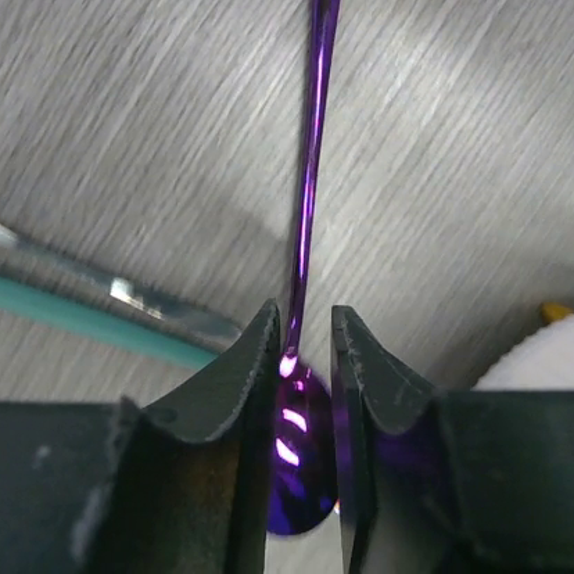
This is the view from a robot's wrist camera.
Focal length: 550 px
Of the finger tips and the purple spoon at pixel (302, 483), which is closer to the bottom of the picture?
the purple spoon at pixel (302, 483)
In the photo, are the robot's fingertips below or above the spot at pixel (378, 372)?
above
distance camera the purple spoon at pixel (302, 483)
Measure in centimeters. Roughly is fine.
17 cm
